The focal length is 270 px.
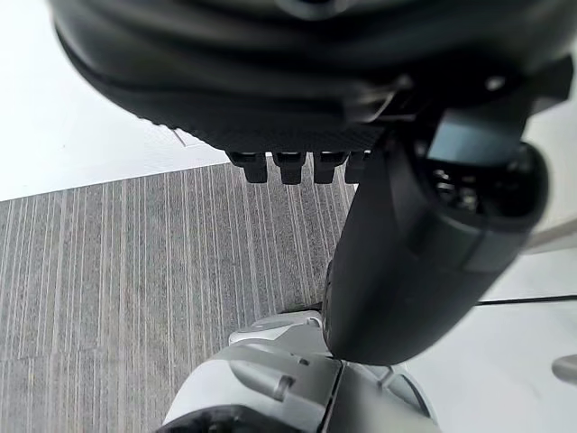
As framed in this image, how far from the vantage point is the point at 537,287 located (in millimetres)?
158

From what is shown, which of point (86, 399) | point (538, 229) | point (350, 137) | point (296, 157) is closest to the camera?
point (350, 137)

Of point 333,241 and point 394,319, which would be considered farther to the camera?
point 333,241

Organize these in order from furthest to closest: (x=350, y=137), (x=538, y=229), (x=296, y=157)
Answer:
(x=538, y=229) > (x=296, y=157) > (x=350, y=137)

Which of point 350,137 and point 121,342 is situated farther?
point 121,342

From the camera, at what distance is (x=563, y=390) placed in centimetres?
15.6

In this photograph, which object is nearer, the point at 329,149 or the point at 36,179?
the point at 329,149

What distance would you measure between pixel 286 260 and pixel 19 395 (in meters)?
0.69

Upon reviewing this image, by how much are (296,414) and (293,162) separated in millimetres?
103

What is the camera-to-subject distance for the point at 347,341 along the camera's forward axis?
8.5cm

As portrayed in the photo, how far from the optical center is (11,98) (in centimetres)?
44.5

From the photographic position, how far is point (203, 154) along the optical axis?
68.1 cm

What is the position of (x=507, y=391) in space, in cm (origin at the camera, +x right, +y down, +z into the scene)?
(16.2, 12.7, 21.0)

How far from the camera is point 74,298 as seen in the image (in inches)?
25.98

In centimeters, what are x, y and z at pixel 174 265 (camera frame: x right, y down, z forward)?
(-31.5, 9.0, 67.2)

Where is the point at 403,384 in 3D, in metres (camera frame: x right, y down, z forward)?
(0.059, 0.089, 0.156)

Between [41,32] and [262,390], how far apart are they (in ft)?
1.76

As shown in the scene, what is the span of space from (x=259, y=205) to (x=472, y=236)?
678 mm

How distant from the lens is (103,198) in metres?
0.73

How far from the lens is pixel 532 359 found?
177mm

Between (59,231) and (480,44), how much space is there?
3.087 ft

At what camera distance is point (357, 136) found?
0.06m

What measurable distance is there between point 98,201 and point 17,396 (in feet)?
1.62
